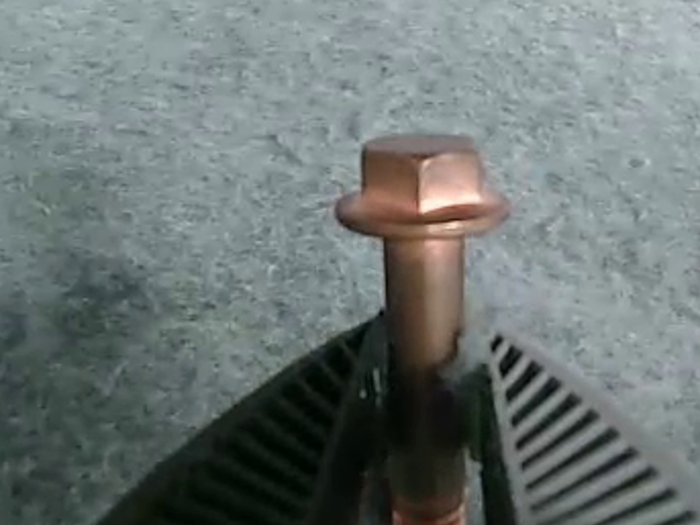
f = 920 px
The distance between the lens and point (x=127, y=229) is 9.6 in.
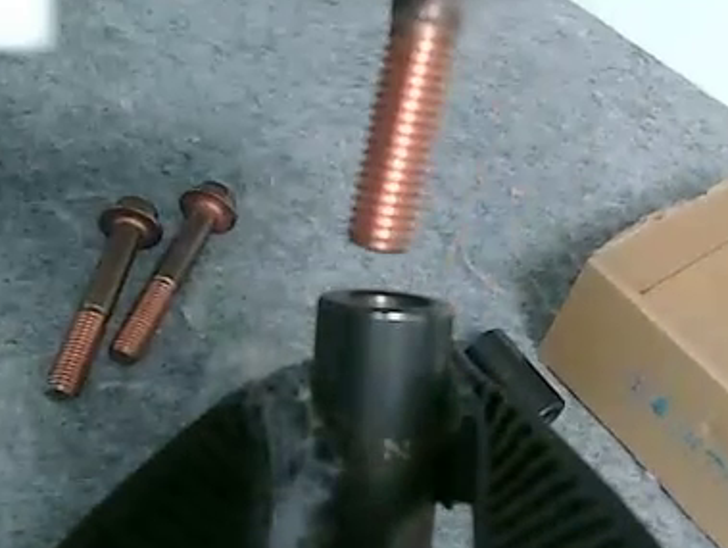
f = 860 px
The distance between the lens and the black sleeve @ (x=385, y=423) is 4.3 in.
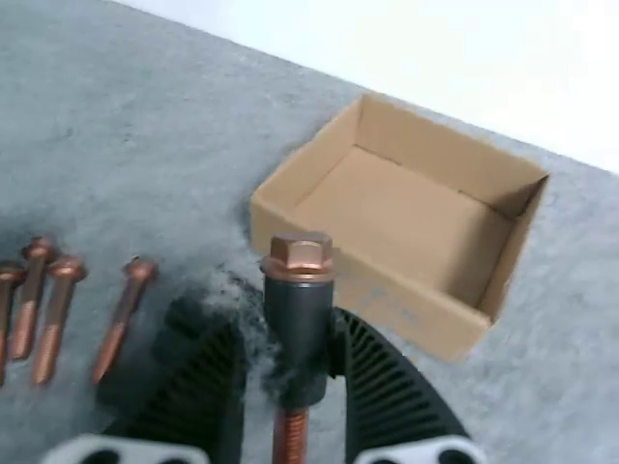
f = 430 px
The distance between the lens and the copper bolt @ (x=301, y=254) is 4.4 in.
